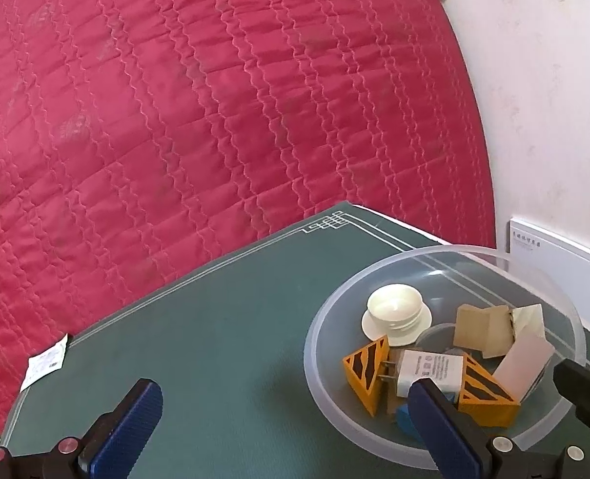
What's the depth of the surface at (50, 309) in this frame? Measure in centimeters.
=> Its depth is about 45.7 cm.
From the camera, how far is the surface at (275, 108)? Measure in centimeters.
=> I'd say 53.0 cm.
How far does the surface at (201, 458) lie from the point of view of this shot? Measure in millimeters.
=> Approximately 185 mm.
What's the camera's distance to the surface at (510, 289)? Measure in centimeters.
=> 24.0 cm.
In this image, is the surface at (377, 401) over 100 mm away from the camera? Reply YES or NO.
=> YES.
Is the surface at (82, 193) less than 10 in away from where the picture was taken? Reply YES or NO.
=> NO.
